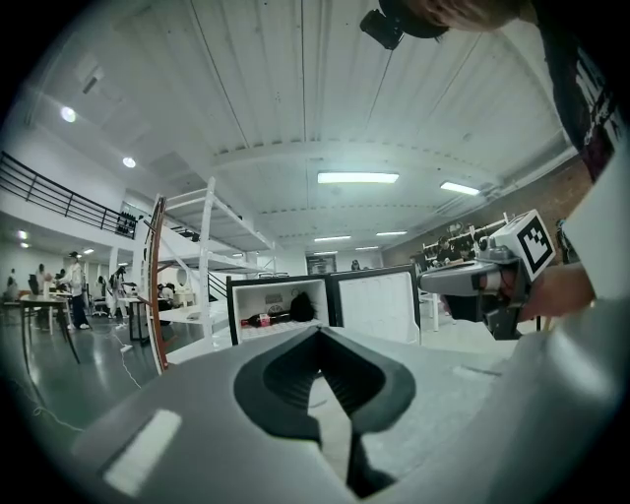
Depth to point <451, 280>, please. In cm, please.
13.8 centimeters
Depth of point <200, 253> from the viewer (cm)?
79.6 centimeters
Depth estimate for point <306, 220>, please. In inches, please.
164.7 inches
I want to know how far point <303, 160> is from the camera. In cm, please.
196.9 centimeters
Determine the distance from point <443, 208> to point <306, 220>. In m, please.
3.992 meters
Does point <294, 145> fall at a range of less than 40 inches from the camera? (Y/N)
N
